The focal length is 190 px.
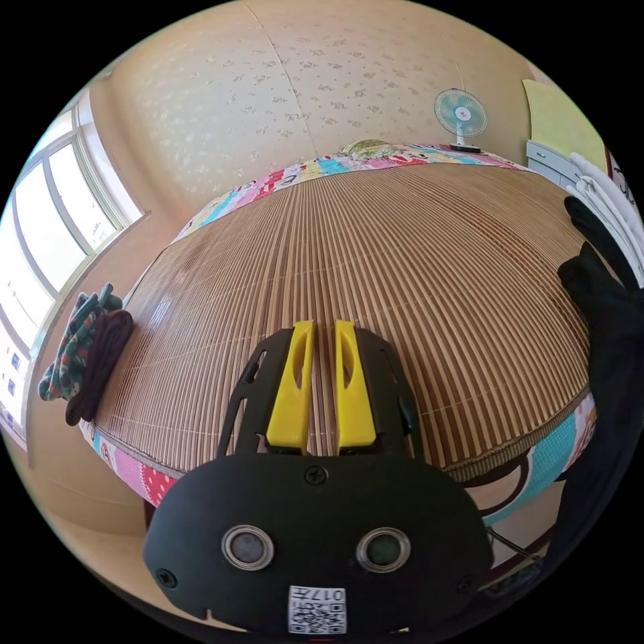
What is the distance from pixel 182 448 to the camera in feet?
0.504

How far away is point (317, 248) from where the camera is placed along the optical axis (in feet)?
0.989

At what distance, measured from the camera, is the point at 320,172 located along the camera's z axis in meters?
0.744

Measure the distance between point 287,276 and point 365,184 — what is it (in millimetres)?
450

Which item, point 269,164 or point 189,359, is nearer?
point 189,359

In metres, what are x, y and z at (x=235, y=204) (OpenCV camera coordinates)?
(-0.473, -0.661, 0.811)

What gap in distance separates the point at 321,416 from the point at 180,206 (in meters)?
2.013

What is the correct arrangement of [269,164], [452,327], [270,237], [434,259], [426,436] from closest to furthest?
1. [426,436]
2. [452,327]
3. [434,259]
4. [270,237]
5. [269,164]

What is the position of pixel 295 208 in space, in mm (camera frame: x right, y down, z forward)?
(-82, -331, 458)

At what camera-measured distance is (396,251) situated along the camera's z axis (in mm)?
243

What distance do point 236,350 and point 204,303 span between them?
0.164m

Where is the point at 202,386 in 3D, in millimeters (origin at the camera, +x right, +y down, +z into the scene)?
(-150, 71, 198)

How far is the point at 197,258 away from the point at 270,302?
1.432 ft

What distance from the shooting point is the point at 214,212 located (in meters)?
0.886

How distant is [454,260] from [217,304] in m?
0.368

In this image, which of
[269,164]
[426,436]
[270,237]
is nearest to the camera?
[426,436]

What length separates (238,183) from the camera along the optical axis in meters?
1.202

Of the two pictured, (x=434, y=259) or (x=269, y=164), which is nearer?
(x=434, y=259)

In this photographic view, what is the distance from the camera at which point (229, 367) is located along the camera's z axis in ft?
0.672

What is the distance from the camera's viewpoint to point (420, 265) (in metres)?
0.216

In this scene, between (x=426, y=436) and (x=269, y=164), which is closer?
(x=426, y=436)

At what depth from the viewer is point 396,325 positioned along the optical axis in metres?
0.179

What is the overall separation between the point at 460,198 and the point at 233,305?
1.786 ft
